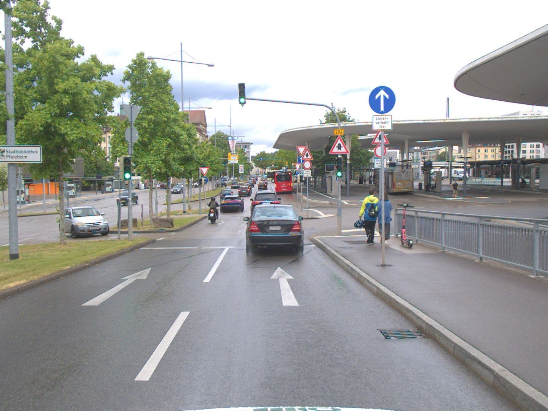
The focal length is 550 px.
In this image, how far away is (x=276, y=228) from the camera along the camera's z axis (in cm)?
1516

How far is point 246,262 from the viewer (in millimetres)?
14207

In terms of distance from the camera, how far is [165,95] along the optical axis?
30.6 metres

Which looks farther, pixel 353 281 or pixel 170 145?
pixel 170 145

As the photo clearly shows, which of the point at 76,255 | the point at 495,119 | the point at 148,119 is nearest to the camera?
the point at 76,255

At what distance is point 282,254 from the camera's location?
51.8 ft

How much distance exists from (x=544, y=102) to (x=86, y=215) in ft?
93.7

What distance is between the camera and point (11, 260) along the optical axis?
15074mm

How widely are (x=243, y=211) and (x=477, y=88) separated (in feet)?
72.2

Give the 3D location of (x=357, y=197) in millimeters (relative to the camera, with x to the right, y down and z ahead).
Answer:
(9401, -858, 62492)

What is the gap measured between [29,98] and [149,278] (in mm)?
8944

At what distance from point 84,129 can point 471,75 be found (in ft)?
64.8

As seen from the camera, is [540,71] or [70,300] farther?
[540,71]

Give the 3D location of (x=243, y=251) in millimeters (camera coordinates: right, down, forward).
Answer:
(-956, 1343, 17060)

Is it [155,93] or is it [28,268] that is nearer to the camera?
[28,268]

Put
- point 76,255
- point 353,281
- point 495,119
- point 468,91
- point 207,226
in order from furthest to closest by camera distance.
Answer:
point 495,119 > point 468,91 > point 207,226 > point 76,255 > point 353,281

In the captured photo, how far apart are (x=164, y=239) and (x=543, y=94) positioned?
22.5m

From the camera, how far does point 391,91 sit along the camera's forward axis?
39.0ft

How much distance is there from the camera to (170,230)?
89.2 feet

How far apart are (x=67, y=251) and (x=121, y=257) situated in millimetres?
1709

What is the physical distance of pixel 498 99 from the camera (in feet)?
118

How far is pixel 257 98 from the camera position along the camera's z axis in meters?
22.9

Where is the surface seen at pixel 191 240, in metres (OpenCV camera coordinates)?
(-3.20, 1.31, 21.51)
